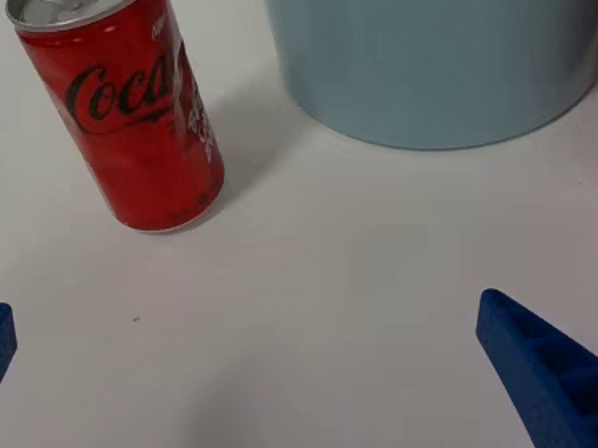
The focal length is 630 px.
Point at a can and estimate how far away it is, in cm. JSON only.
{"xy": [109, 42], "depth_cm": 19.7}
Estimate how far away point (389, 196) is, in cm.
24.6
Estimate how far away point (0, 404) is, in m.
0.214
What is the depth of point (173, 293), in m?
0.233
